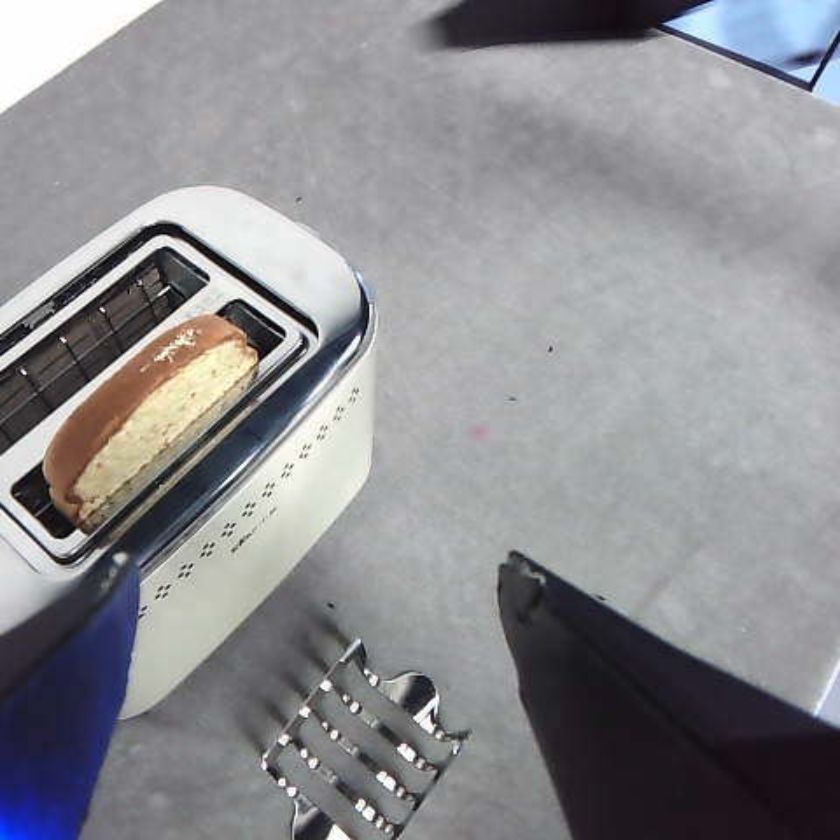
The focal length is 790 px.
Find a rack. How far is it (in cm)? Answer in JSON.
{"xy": [364, 744], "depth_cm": 45.8}
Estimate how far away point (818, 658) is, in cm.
47.1
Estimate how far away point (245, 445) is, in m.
0.355
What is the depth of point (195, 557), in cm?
36.2
